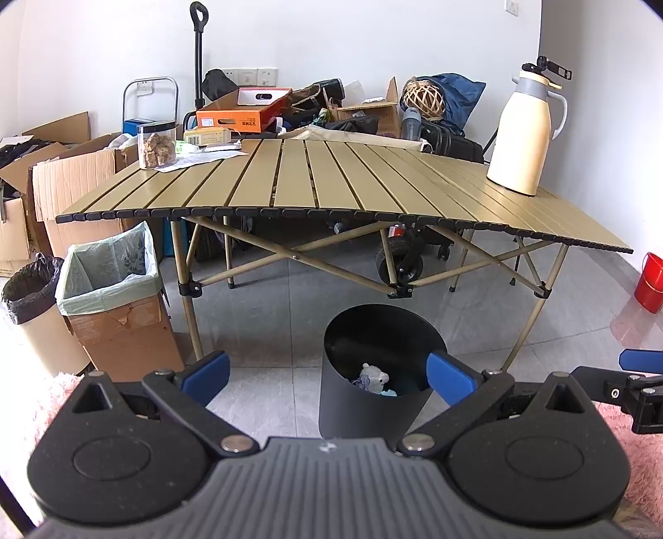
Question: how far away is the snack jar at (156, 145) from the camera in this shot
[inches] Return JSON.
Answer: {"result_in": 20.2}

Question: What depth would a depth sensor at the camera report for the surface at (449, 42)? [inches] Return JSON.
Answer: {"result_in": 43.3}

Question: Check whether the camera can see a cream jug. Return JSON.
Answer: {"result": true}

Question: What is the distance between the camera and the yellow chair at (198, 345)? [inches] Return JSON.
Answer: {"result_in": null}

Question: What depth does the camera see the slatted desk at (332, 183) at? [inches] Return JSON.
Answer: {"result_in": 19.4}

